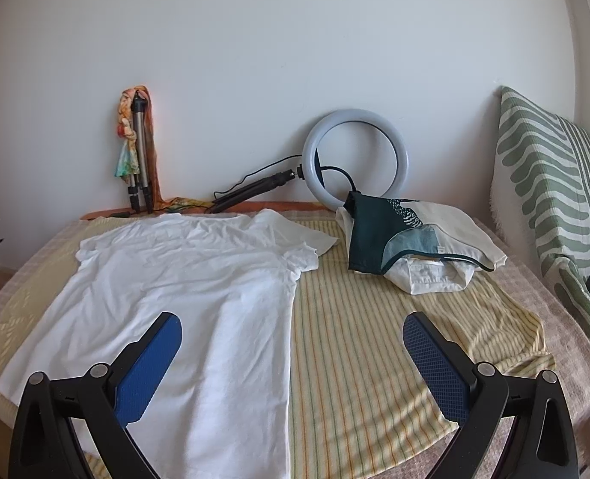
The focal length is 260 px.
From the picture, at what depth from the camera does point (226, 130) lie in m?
0.568

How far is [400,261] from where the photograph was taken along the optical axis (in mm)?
358

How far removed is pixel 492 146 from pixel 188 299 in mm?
838

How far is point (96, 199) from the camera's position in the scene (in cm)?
63.7

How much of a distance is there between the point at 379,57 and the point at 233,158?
16.93 inches

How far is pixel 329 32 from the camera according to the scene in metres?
0.450

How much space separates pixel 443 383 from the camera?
0.221 ft

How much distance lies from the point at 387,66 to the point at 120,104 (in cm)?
62.8

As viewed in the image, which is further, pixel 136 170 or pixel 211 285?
pixel 136 170

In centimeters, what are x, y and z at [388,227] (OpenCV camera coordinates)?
(15.5, -1.9, 41.8)

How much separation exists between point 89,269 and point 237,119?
45.3cm

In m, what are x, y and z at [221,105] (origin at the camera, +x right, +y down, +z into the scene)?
(-0.169, -0.310, 0.537)

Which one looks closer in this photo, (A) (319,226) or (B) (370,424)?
(B) (370,424)

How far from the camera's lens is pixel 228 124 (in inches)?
22.10

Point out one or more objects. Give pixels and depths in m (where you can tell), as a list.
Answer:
- ring light [354,158]
- green-patterned cushion [555,193]
- striped yellow sheet [367,364]: 0.255 m
- white T-shirt [195,308]: 0.318 m

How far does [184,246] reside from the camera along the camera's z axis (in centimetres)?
45.3

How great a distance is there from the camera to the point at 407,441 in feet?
0.556

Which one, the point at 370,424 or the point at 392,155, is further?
the point at 392,155
